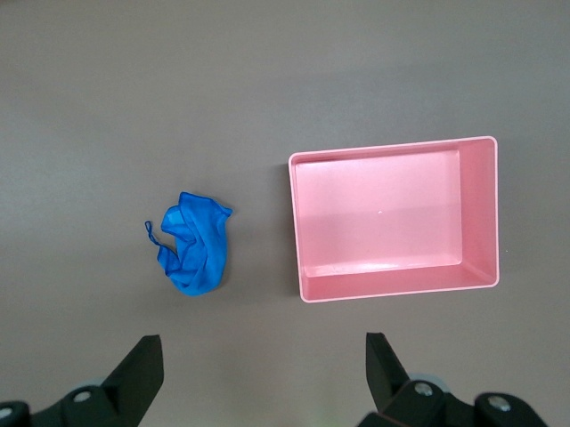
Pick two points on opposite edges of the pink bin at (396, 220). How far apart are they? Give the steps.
Physical size ≈ 33.1 cm
Edges: (295, 228), (496, 210)
Size in the image = sqrt((496 - 295)^2 + (228 - 210)^2) = 202 px
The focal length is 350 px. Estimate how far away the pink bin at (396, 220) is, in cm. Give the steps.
Depth = focal length * physical size / size in the image = 350 * 33.1 / 202 = 57.4 cm
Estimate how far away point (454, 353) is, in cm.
67.0
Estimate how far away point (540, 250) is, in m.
0.640
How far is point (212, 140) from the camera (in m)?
0.626
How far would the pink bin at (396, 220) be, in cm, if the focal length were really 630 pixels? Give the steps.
Depth = focal length * physical size / size in the image = 630 * 33.1 / 202 = 103.2 cm
